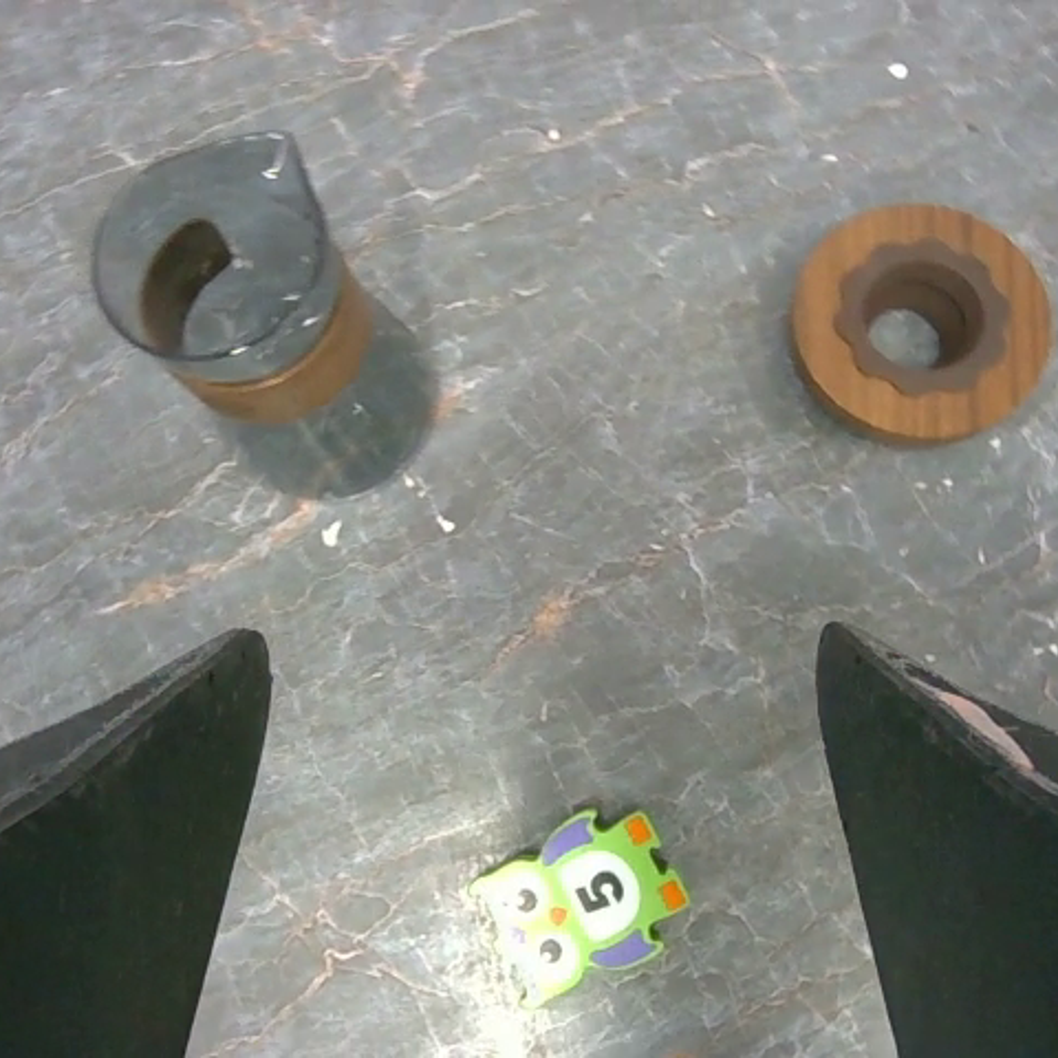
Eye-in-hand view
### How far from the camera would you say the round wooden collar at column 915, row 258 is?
About 37.6 centimetres from the camera.

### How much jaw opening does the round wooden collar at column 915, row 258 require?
Just about 9.9 centimetres.

